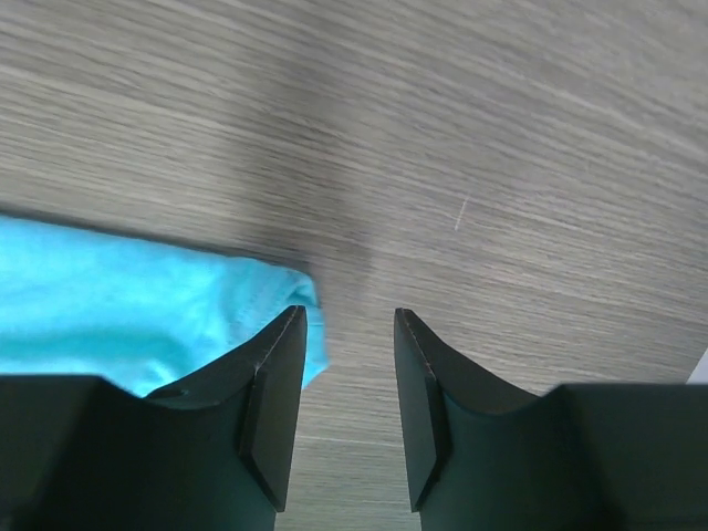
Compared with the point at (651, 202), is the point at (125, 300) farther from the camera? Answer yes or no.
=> no
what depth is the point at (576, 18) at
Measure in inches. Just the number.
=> 6.5
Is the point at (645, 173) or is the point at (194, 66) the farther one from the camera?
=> point at (645, 173)
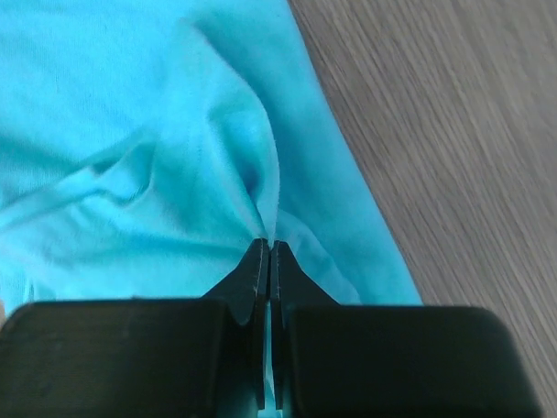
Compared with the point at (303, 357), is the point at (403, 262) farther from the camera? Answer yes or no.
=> yes
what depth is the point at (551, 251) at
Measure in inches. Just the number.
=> 7.1
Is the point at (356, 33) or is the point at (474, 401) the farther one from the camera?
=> point at (356, 33)
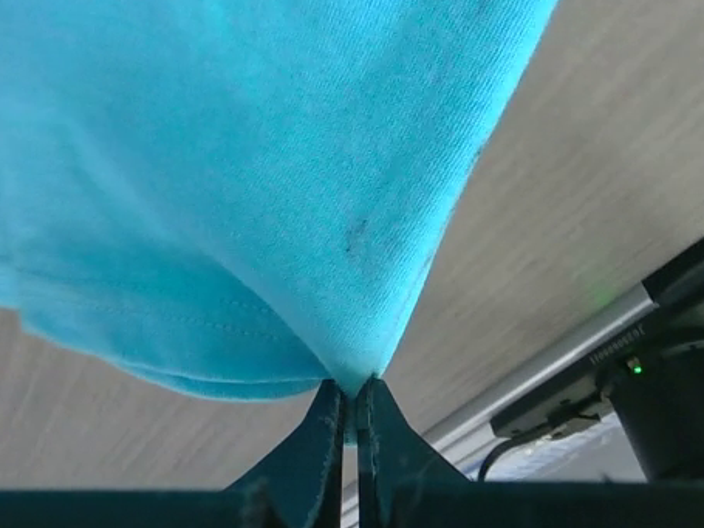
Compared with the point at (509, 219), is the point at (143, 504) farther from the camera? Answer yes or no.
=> no
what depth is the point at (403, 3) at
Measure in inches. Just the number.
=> 4.4
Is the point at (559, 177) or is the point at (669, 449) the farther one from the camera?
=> point at (669, 449)
